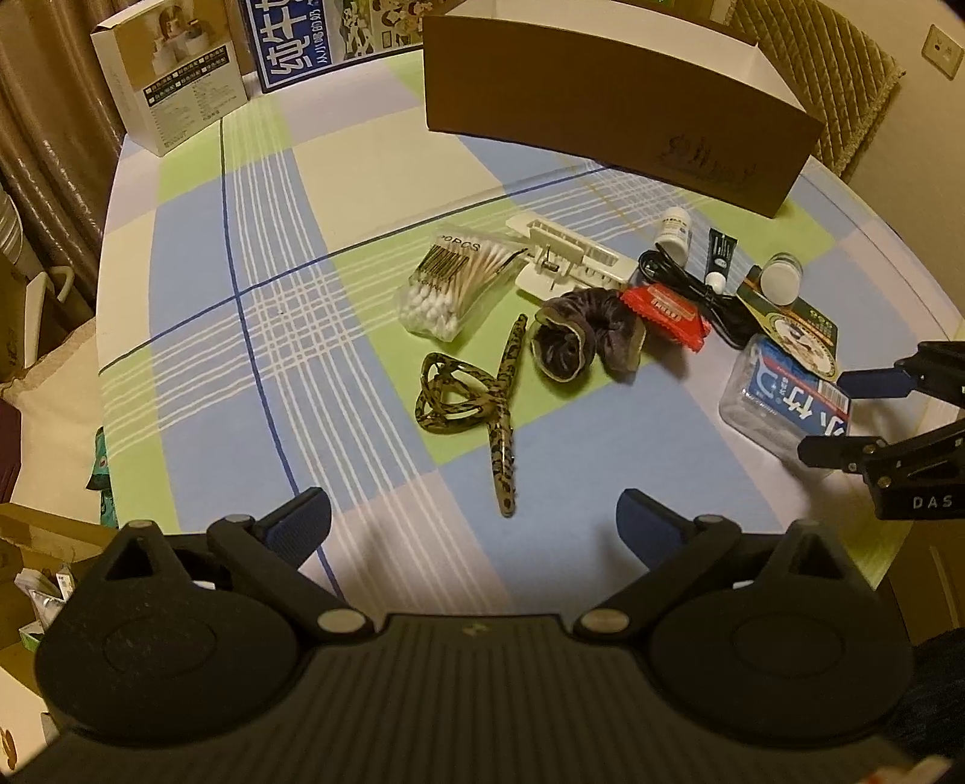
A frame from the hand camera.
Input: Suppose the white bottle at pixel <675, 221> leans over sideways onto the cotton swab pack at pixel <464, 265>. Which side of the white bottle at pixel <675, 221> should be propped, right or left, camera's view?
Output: Left.
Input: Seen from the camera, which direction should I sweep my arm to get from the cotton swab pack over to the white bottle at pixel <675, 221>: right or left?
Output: Right.
